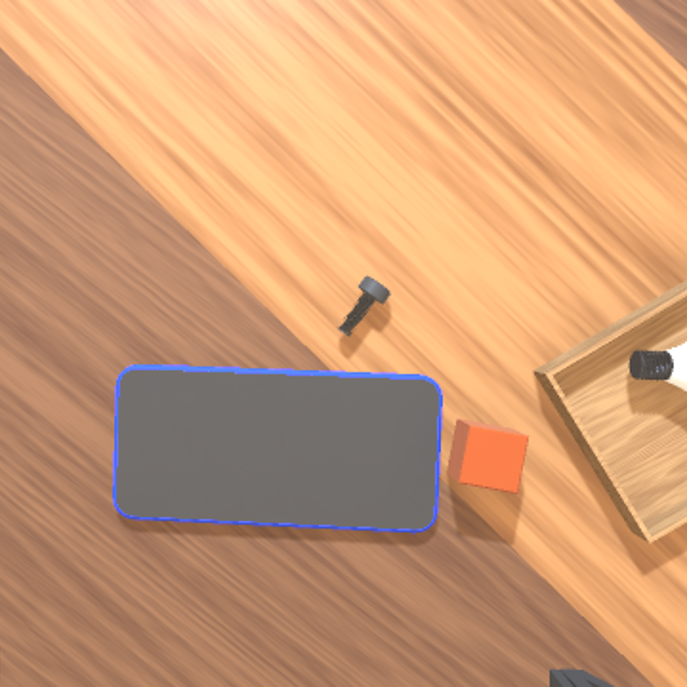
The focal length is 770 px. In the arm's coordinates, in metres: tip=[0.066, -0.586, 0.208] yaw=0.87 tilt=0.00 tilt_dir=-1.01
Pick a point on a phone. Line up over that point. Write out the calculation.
Phone: pixel (277, 447)
Spot straight below the gripper: (274, 446)
Offset right in the picture ≈ 0.001 m
Offset up in the picture ≈ 0.000 m
Picture right, in the arm's axes = (cos(yaw), sin(yaw)) = (cos(0.87), sin(0.87)) = (0.645, 0.764)
Picture up, in the arm's axes = (-sin(yaw), cos(yaw)) = (-0.764, 0.645)
Move = offset right × picture right + offset up × picture up = 0.001 × (0.645, 0.764) + 0.000 × (-0.764, 0.645) = (0.001, 0.001) m
Target = tip + move = (0.066, -0.586) + (0.001, 0.001) = (0.067, -0.585) m
Length of the move = √(0.001² + 0.001²) = 0.001 m
Lined up to begin with (within 0.02 m)? 0.001 < 0.02, so yes
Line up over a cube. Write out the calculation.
Cube: pixel (487, 457)
Spot straight below the gripper: (274, 446)
Offset right in the picture ≈ 0.098 m
Offset up in the picture ≈ 0.002 m
Picture right, in the arm's axes = (cos(yaw), sin(yaw)) = (cos(0.87), sin(0.87)) = (0.645, 0.764)
Picture up, in the arm's axes = (-sin(yaw), cos(yaw)) = (-0.764, 0.645)
Move = offset right × picture right + offset up × picture up = 0.098 × (0.645, 0.764) + 0.002 × (-0.764, 0.645) = (0.062, 0.076) m
Target = tip + move = (0.066, -0.586) + (0.062, 0.076) = (0.128, -0.510) m
Length of the move = √(0.062² + 0.076²) = 0.098 m
Lined up to begin with (within 0.02 m)? 0.098 ≥ 0.02, so no
